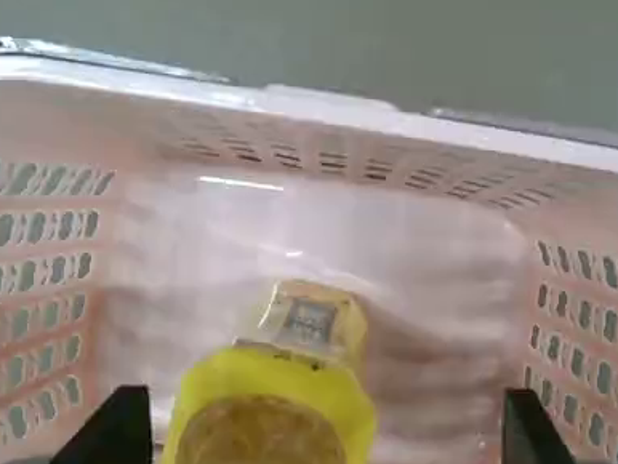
Which way is the yellow drink at pixel (268,447) from the hand, and how far along each of the hand's axes?
Answer:
Left by 1.6 centimeters, down by 1.3 centimeters, back by 0.1 centimeters
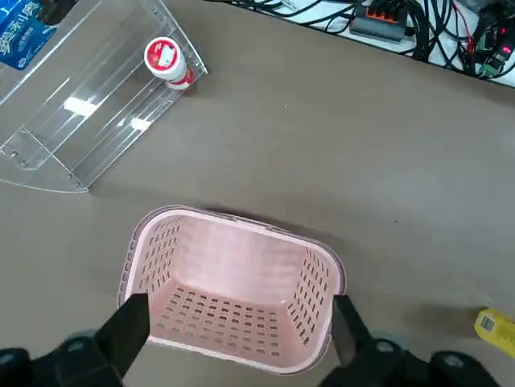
Which way is the small red-and-white bottle at pixel (166,60) from the hand, and how far along each of the hand's axes?
Answer:
Left by 13.2 centimeters, up by 21.0 centimeters, forward by 32.2 centimeters
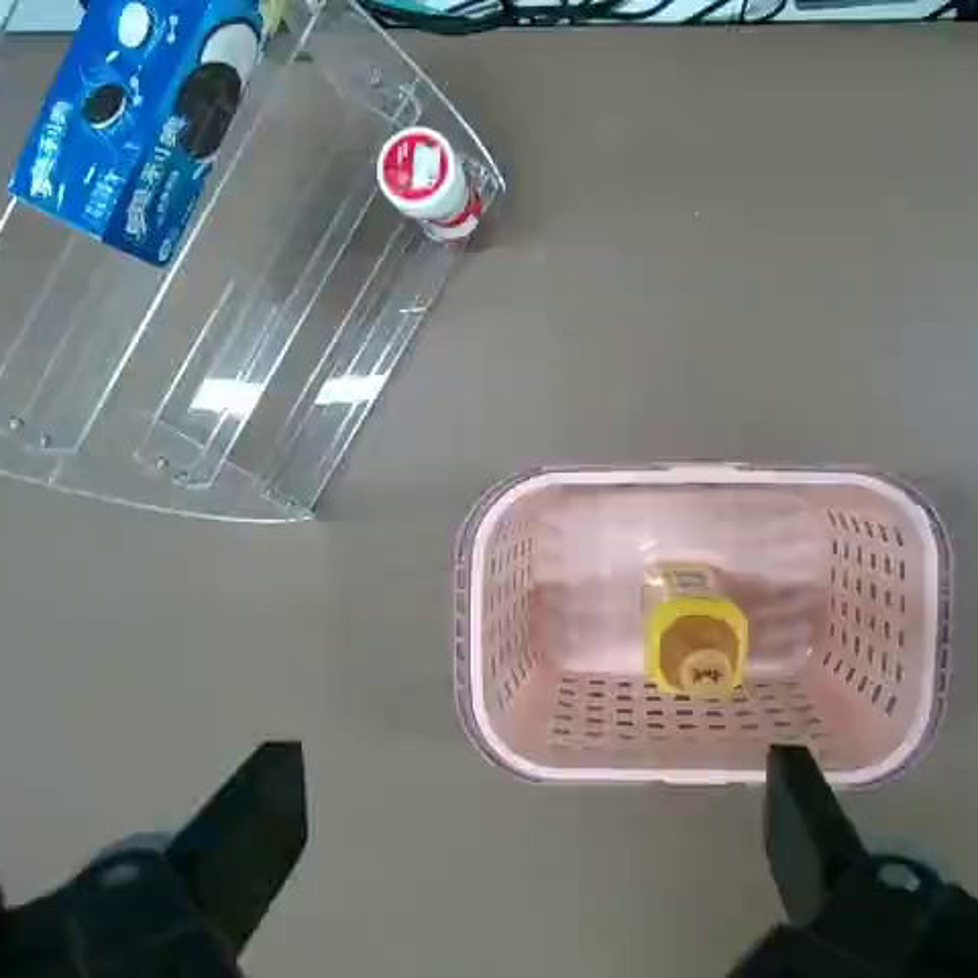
Which way is the blue carton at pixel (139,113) from the hand, and how far along each of the hand's axes?
Answer:
Left by 21.5 centimeters, up by 21.1 centimeters, forward by 25.7 centimeters
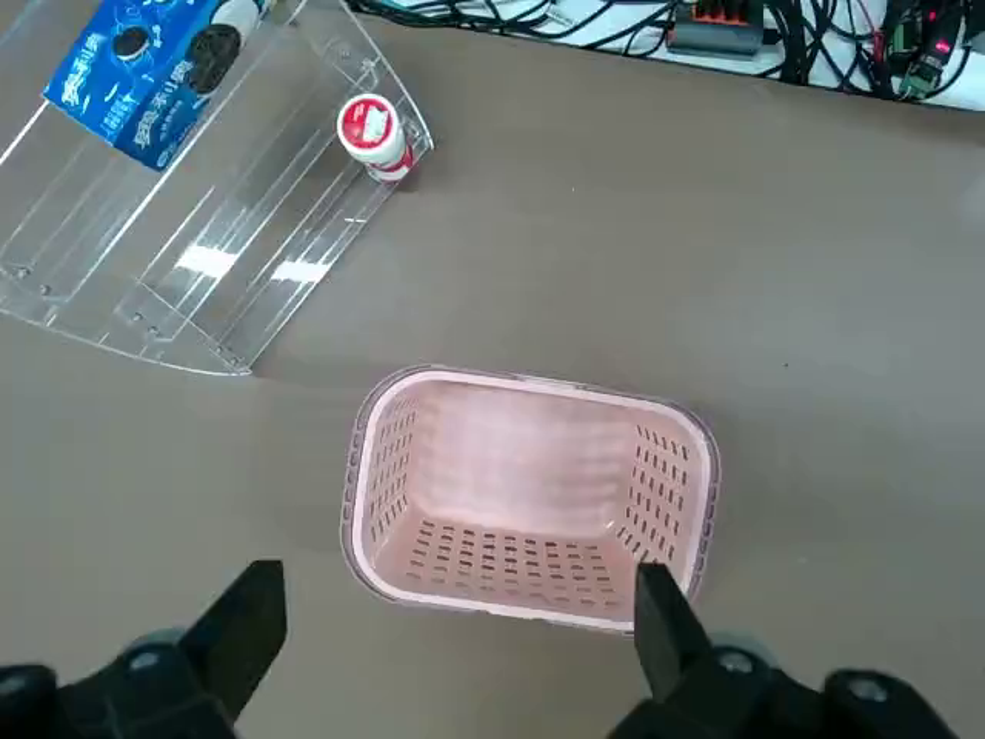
Which way is the blue packet at pixel (145,85) from the hand, and how far along each of the hand's axes?
Answer:
Left by 22.0 centimeters, up by 20.8 centimeters, forward by 24.7 centimeters
